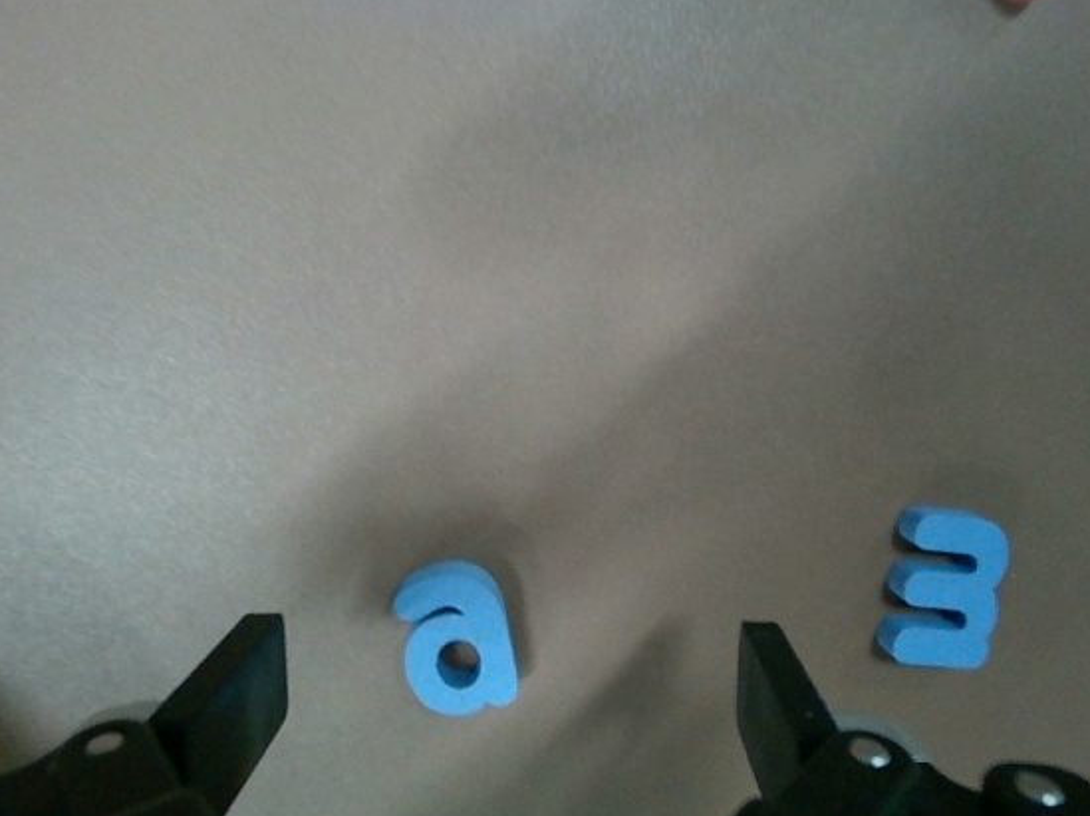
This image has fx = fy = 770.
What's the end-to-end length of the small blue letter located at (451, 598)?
~1.3 inches
